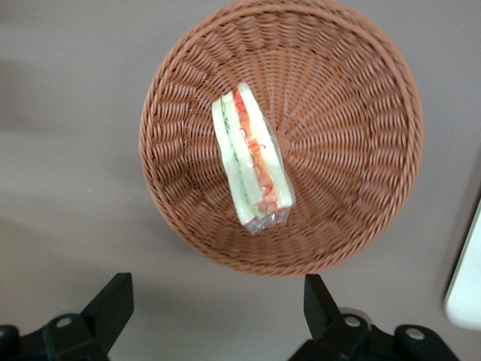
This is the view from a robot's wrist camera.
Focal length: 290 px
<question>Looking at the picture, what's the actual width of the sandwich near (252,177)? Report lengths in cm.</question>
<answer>Something like 5.1 cm.</answer>
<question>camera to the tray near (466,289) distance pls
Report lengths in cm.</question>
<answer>Depth: 38.3 cm.</answer>
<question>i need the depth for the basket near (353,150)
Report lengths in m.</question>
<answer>0.338 m or so.</answer>
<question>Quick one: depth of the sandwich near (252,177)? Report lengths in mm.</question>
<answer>It's 246 mm away.</answer>
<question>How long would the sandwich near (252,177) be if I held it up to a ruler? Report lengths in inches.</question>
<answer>Somewhere around 5.0 in.</answer>
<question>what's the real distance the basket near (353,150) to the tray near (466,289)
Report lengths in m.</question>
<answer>That's roughly 0.248 m.</answer>
